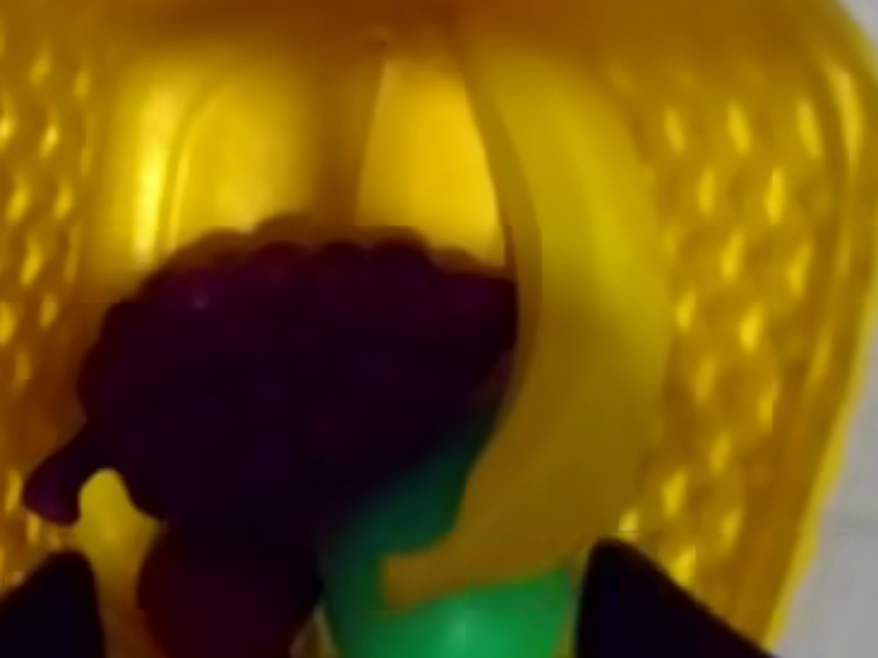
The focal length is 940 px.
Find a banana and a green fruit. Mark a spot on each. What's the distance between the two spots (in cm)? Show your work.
Banana: pixel (548, 495), depth ~ 20.6 cm
Green fruit: pixel (454, 654), depth ~ 20.3 cm
Gap across the image ~ 4.1 cm
Depth gap = 20.6 - 20.3 = 0.3 cm
Total distance = sqrt(gap across the image**2 + depth gap**2) = sqrt(4.1**2 + 0.3**2) = 4.1 cm
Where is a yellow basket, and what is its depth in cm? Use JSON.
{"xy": [44, 1], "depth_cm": 15.8}
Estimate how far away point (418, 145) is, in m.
0.227
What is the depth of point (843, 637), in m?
0.289
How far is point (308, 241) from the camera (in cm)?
22.8
